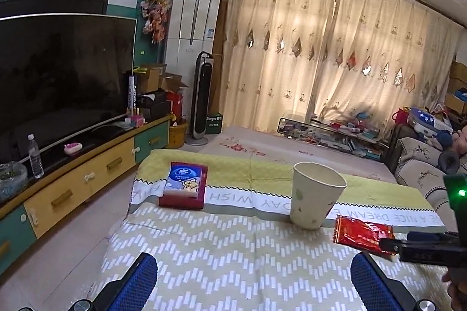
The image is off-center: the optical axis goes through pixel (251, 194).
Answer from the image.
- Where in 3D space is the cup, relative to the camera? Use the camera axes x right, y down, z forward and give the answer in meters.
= (0.086, 0.006, 0.313)
